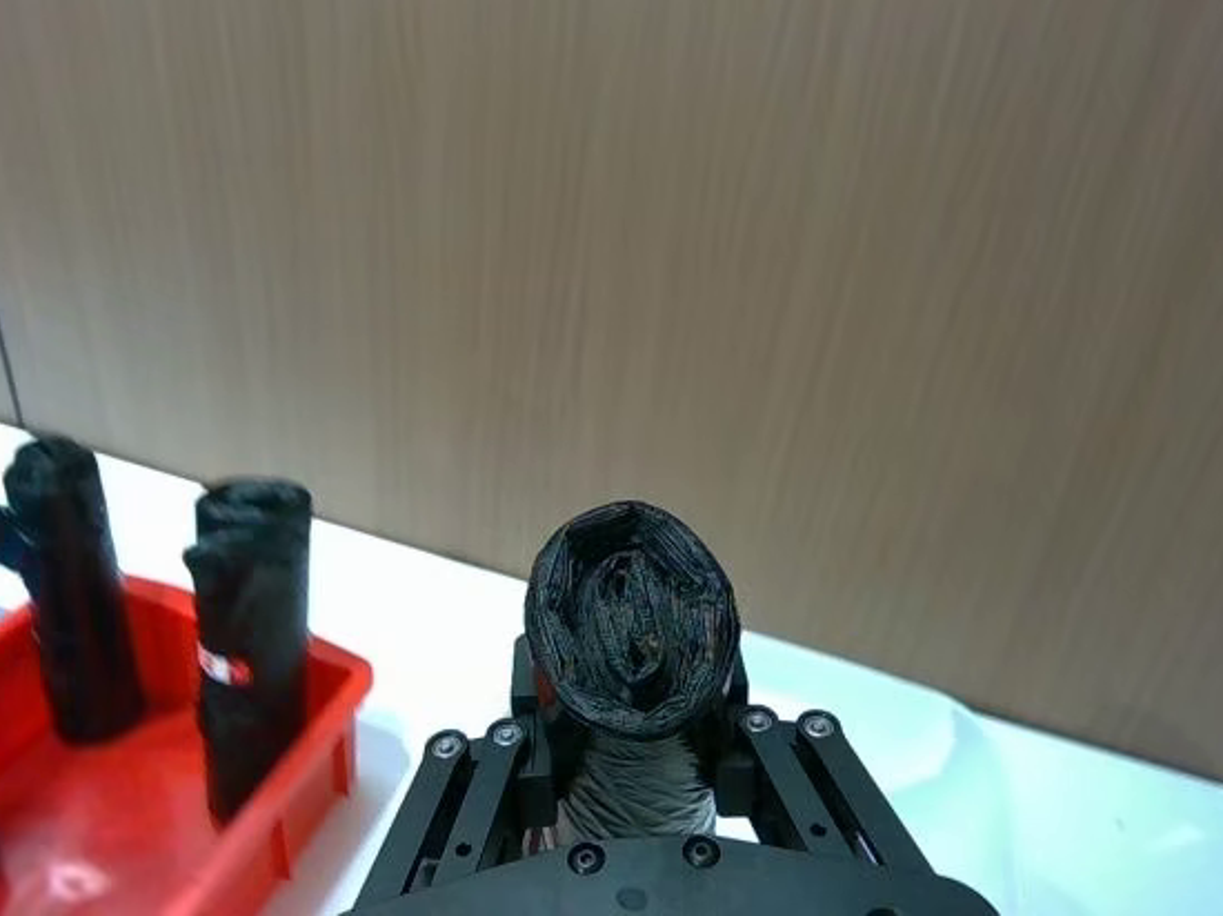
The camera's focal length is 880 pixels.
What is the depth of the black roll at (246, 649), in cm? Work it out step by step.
Real size ≈ 4.3 cm
Edge pixels: (200, 648), (305, 651)
Apparent size = √((305 − 200)² + (651 − 648)²) = 105 px
Distance = focal length × real size ÷ apparent size = 880 × 4.3 ÷ 105 = 36.0 cm
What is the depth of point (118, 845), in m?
0.392
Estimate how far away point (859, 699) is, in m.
0.386
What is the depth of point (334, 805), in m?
0.424
